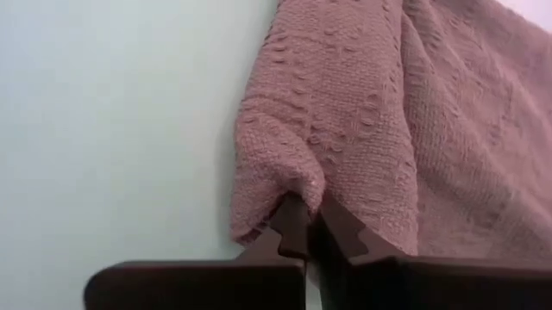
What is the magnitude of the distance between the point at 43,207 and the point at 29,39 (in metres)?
0.082

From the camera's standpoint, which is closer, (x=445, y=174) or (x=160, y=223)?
(x=160, y=223)

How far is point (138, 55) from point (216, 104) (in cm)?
4.7

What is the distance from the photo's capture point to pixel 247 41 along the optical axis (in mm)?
163

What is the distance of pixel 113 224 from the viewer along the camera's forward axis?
0.361 feet

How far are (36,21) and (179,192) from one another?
0.110m

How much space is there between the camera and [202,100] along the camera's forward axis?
0.141 metres

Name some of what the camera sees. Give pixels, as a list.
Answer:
- towel (448,129)

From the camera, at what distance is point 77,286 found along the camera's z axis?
100mm

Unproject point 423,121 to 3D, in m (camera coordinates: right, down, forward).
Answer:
(0.088, -0.021, 0.167)

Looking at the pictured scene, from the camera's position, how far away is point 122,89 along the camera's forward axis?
0.434 feet

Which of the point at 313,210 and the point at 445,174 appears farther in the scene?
the point at 445,174

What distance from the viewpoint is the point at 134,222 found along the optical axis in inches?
4.41

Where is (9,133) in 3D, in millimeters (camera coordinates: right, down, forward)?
(-109, -9, 112)

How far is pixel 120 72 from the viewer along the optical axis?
13.5 cm

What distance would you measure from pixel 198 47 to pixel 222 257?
0.110 metres

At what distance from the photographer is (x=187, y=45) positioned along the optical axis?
15.2 centimetres

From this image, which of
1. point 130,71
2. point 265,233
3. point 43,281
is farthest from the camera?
point 130,71
